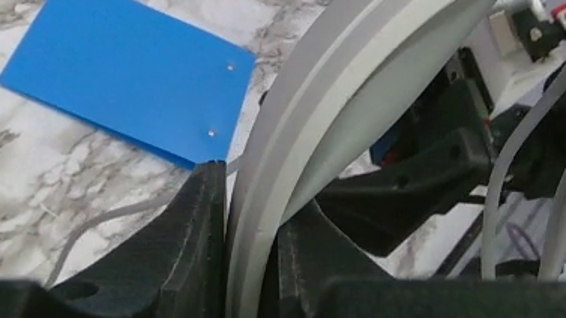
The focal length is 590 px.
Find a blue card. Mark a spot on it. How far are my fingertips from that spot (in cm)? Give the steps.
Where the fingertips would meet: pixel (251, 177), depth ≈ 14.9 cm
Blue card: pixel (158, 81), depth ≈ 61.2 cm
Ahead = object depth − fingertip depth = 61.2 − 14.9 = 46.3 cm
Right of the fingertips ≈ -11.8 cm
Down from the fingertips ≈ -4.1 cm
Total distance = √(ahead² + right² + down²) = √(46.3² + (-11.8)² + (-4.1)²) = 48.0 cm
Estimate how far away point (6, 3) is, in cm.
57.9
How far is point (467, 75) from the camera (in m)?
0.32
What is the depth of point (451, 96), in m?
0.33
